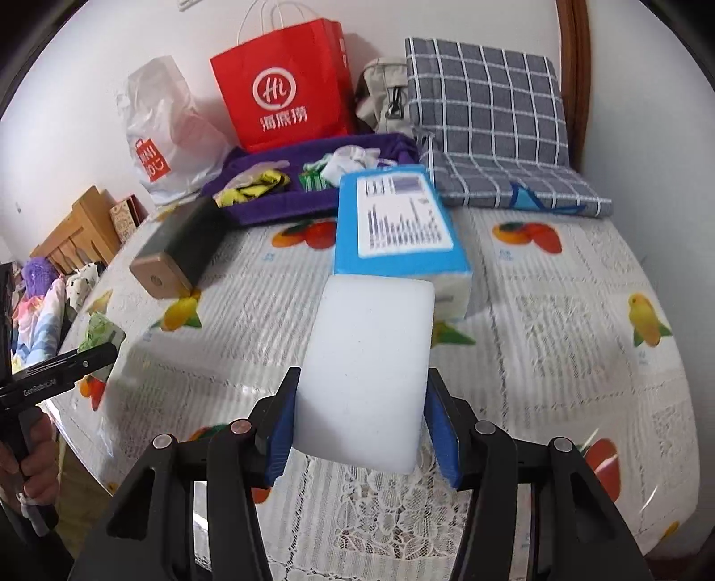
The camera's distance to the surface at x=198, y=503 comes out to 0.133 metres.
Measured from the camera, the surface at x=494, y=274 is 0.227 metres away.
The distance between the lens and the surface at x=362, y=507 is 0.132 metres.
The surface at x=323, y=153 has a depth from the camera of 0.431 metres.
